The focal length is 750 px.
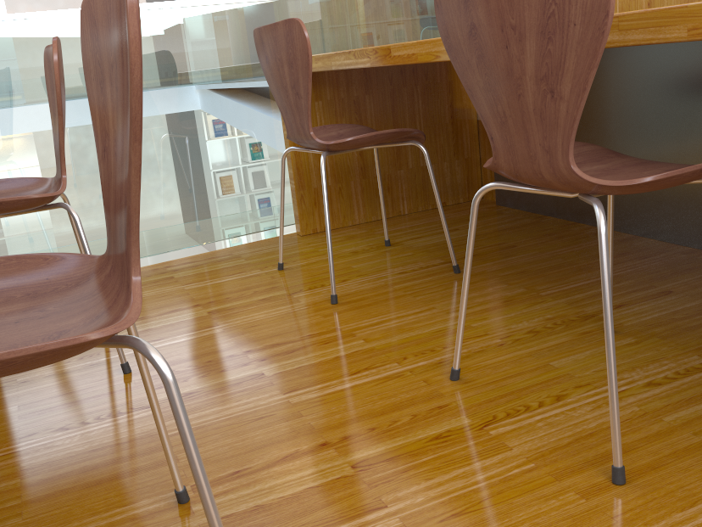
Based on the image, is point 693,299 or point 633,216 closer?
point 693,299

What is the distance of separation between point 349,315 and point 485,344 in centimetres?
38

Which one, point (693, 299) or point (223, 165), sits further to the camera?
point (223, 165)

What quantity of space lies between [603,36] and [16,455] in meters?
1.12

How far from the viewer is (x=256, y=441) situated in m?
1.23

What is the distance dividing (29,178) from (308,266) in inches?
32.3

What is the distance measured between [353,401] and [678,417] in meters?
0.53

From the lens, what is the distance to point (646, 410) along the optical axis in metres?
1.20

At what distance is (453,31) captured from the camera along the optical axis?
116 centimetres

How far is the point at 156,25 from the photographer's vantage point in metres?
2.33

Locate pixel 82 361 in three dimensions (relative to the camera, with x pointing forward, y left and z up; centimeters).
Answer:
(168, 60, -22)

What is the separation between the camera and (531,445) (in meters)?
1.13

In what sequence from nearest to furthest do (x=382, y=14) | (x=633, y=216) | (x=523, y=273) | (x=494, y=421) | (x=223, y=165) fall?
(x=494, y=421) < (x=523, y=273) < (x=633, y=216) < (x=223, y=165) < (x=382, y=14)

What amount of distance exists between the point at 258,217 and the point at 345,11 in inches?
31.0

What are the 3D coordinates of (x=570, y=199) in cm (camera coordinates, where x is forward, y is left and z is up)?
(240, -70, 21)

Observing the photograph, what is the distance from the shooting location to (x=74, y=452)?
127 cm

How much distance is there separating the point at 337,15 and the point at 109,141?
197cm

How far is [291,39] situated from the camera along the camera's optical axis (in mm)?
1781

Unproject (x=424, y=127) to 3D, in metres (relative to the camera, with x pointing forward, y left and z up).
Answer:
(2.76, -0.27, 0.50)

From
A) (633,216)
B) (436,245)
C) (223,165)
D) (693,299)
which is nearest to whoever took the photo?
(693,299)

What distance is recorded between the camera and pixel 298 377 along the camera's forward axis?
4.81 ft

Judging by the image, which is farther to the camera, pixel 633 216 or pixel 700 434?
pixel 633 216

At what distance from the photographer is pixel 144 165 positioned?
2.39 m
